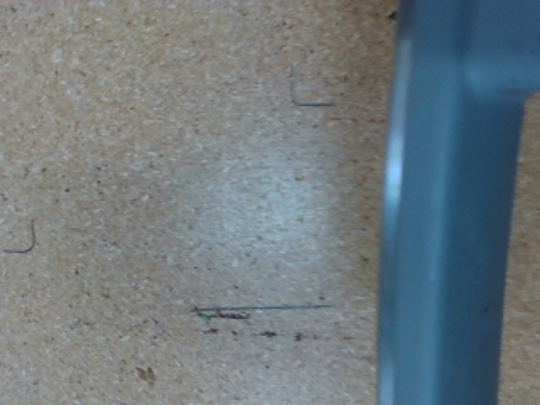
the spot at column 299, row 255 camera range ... 21.6 cm.
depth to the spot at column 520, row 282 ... 21.2 cm.
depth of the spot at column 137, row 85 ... 20.7 cm.
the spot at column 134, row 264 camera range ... 22.0 cm.
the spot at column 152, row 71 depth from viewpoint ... 20.5 cm.
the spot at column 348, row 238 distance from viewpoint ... 21.3 cm.
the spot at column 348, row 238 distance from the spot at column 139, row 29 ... 11.8 cm.
